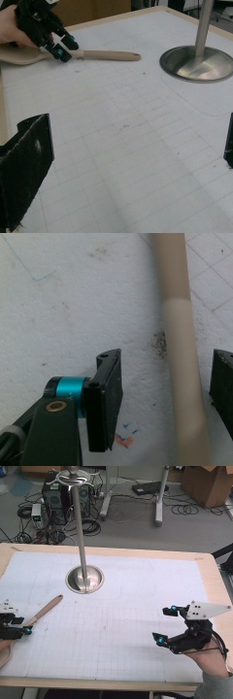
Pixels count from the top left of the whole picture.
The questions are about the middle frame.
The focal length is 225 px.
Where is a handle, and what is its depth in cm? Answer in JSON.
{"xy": [185, 388], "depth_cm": 9.2}
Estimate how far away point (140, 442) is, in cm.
10.3
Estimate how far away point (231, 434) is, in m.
0.08
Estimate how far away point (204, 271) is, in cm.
13.4
